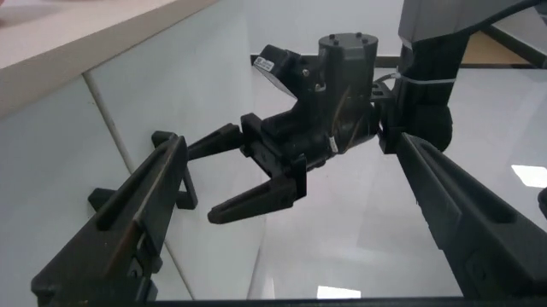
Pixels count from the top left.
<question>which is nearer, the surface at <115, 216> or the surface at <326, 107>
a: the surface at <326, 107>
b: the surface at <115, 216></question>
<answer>b</answer>
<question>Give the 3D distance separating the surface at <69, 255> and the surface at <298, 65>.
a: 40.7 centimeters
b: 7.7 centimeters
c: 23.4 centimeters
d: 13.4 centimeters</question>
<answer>c</answer>
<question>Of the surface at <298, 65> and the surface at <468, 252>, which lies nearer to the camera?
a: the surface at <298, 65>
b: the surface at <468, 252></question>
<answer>b</answer>
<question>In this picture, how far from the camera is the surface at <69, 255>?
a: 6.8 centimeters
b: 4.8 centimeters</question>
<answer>a</answer>
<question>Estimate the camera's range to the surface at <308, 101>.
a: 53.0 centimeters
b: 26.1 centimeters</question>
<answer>b</answer>
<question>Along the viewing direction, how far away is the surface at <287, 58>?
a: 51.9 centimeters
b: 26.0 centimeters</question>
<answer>b</answer>
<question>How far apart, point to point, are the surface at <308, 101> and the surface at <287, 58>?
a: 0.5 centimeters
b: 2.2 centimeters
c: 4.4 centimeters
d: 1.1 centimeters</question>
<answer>c</answer>
